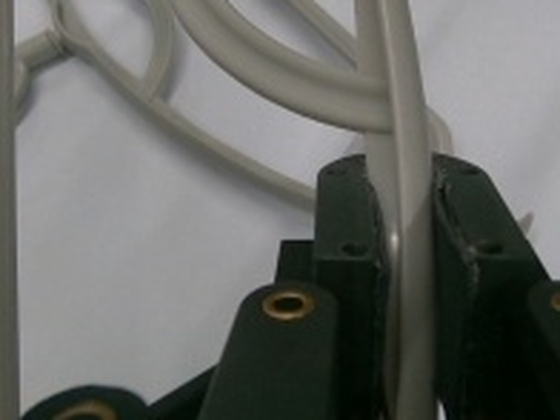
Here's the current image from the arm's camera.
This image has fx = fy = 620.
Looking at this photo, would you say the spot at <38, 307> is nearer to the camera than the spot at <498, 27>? yes
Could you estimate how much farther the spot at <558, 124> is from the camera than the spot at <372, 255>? 0.184 m
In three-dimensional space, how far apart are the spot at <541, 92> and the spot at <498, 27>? 0.044 m
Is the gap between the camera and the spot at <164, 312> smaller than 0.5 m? yes
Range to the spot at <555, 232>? 0.236 m
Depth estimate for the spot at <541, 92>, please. 0.271 m
